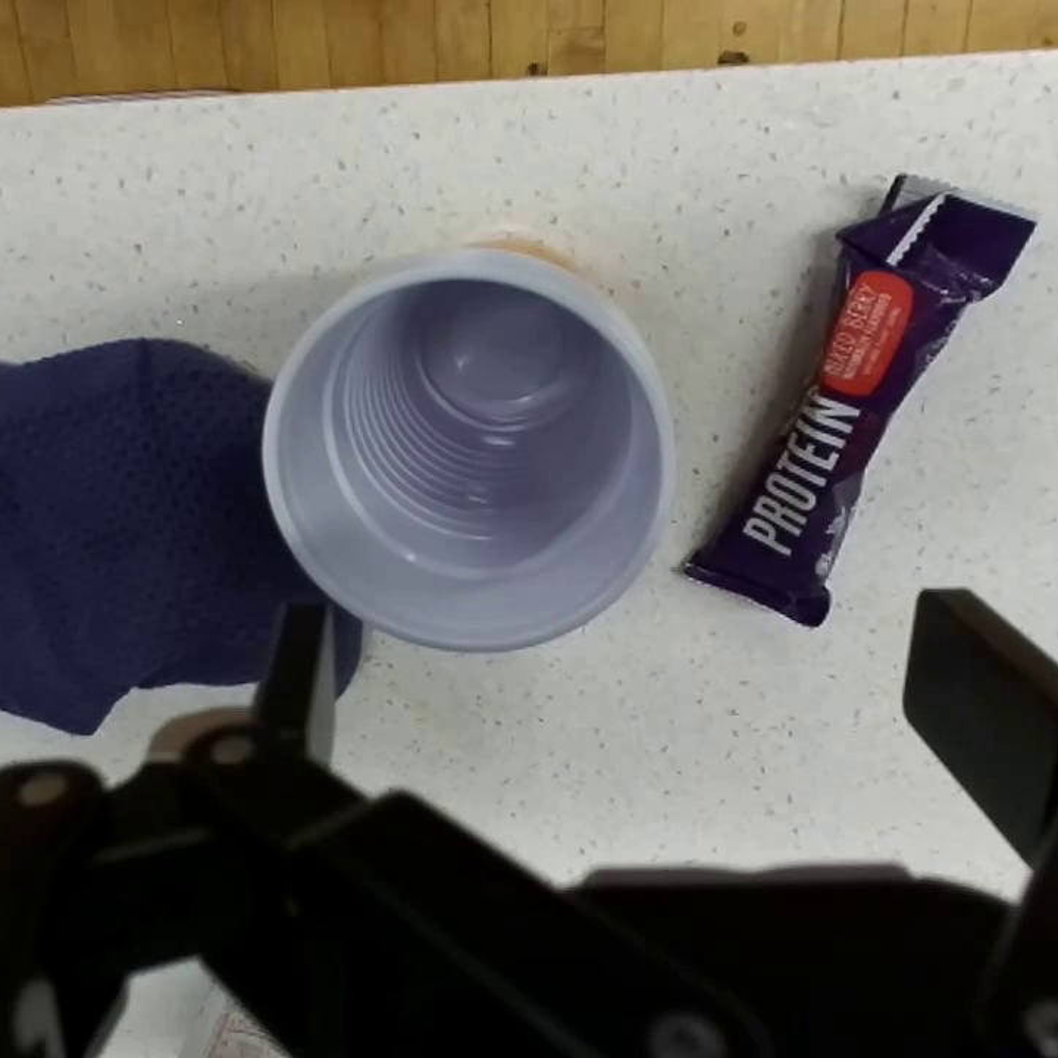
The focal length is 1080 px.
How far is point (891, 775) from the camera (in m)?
0.41
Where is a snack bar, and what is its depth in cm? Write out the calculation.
Pixel: (835, 425)
Endpoints: (739, 595), (957, 192)
Size in pixels = sqrt((957 - 739)**2 + (595 - 192)**2) = 458 px
Actual size ~ 13.9 cm
Depth = focal length * actual size / size in pixels = 1080 * 13.9 / 458 = 32.8 cm
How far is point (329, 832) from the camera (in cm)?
9.5
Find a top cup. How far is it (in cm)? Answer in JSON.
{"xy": [484, 425], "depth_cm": 35.5}
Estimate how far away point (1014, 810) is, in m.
0.13
